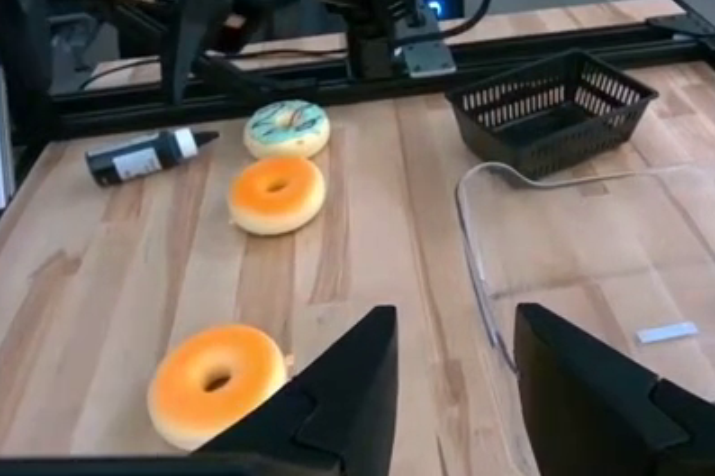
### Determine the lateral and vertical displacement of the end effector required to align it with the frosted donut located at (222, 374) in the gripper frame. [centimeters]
left: 12.9, then down: 15.0

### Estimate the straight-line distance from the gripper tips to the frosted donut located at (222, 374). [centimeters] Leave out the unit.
29.1

